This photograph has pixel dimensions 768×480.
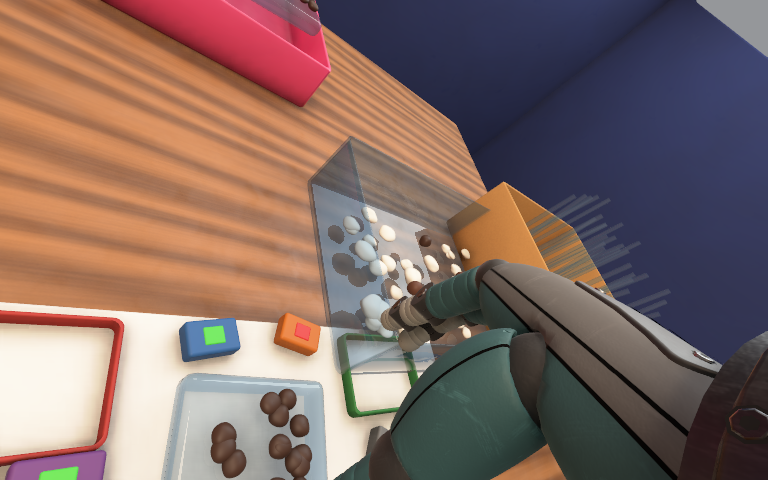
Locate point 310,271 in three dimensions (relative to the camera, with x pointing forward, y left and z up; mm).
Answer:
(568, 115, -49)

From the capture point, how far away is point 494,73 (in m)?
2.108

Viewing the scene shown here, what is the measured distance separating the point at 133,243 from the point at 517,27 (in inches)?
82.75

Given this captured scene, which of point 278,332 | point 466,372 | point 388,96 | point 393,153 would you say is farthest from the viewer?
point 388,96

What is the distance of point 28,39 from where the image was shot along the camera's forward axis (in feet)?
1.462

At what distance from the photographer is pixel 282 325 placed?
45.3 centimetres

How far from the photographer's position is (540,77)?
220.5 centimetres

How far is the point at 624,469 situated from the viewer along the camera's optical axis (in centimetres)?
4.9

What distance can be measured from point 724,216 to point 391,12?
175.5cm

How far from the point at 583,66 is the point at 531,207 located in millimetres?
1710

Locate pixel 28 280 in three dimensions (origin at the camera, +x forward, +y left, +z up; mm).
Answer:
(328, 322, -37)

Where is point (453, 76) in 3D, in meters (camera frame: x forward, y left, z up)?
(2.066, -0.396, 0.932)

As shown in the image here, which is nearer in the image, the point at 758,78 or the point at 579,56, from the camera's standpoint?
the point at 758,78

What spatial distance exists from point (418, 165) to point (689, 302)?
57.45 inches

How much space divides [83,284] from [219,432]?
199mm

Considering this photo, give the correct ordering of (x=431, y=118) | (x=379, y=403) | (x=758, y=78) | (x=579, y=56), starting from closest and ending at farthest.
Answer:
(x=379, y=403)
(x=431, y=118)
(x=758, y=78)
(x=579, y=56)

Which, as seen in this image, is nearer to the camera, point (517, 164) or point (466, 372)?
point (466, 372)

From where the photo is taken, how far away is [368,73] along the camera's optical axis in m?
1.190

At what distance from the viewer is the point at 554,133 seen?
7.399 feet

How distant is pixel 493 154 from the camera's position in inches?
100.25

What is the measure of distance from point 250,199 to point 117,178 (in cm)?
16.9

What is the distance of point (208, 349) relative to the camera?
1.228ft

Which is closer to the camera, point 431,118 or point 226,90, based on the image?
point 226,90
